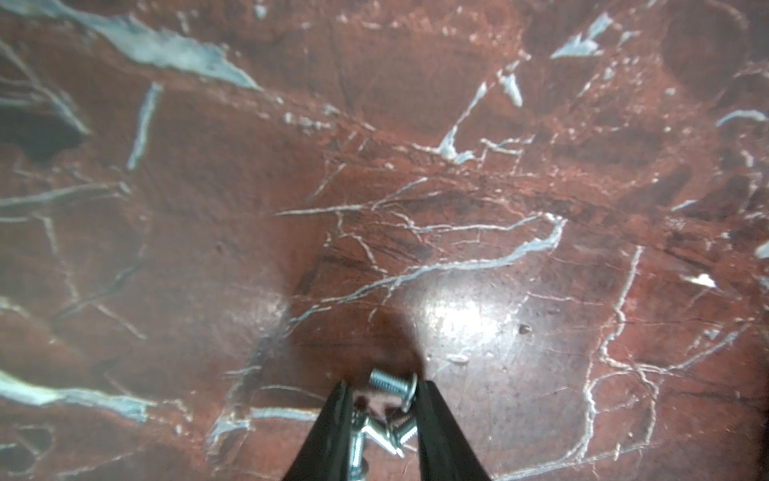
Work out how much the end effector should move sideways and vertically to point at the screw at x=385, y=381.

0.0 cm to the right and 0.3 cm up

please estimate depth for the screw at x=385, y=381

9.5 cm

